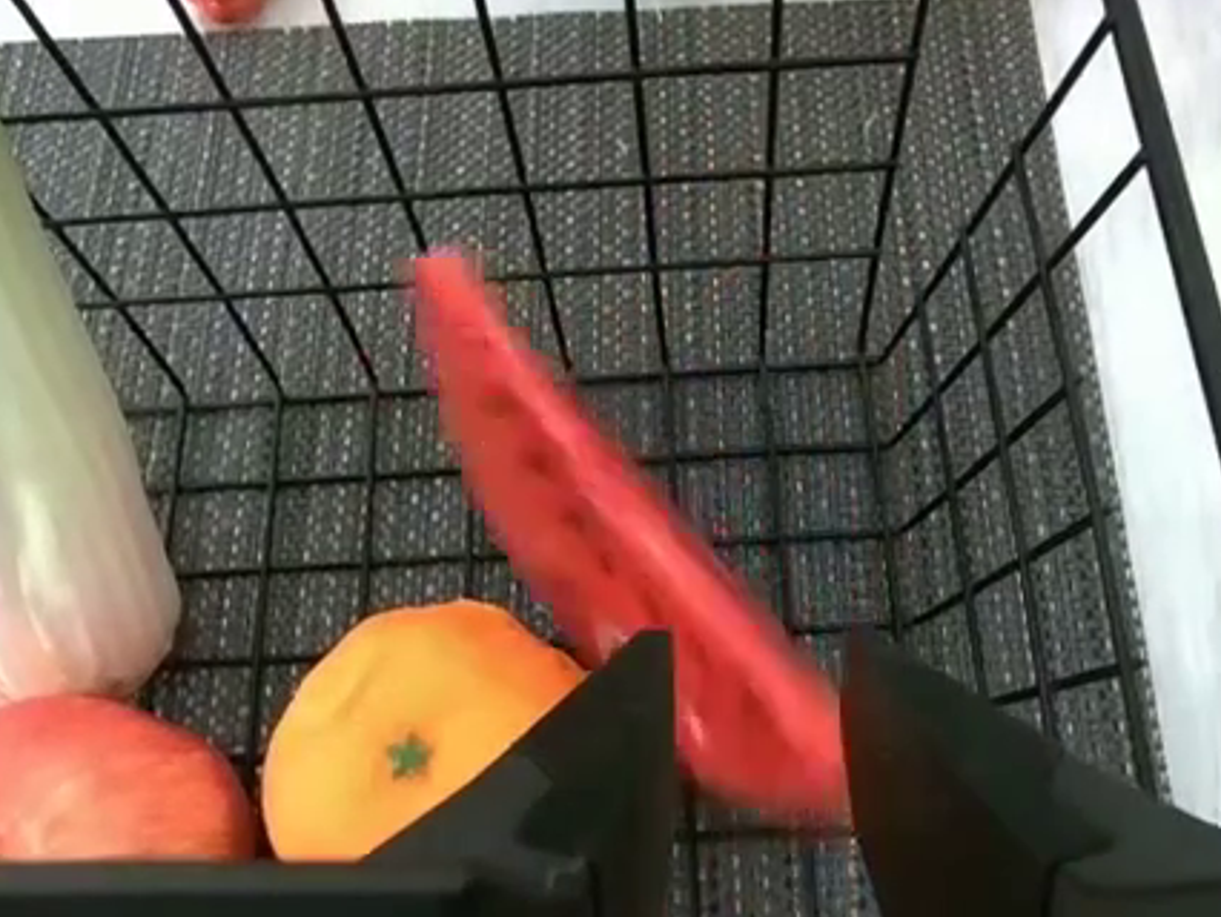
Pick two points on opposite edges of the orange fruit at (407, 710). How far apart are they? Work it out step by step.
Real span ≈ 6.6 cm
Opposite edges: (271, 839), (509, 615)
Span in the image = √((509 − 271)² + (839 − 615)²) = 327 px
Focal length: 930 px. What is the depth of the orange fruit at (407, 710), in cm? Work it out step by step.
Distance = focal length × real span ÷ span in the image = 930 × 6.6 ÷ 327 = 18.8 cm
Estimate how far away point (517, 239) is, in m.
0.284
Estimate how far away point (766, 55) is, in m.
0.302
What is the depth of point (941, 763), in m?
0.075
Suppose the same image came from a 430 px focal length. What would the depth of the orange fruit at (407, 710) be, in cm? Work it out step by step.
Distance = focal length × real span ÷ span in the image = 430 × 6.6 ÷ 327 = 8.7 cm
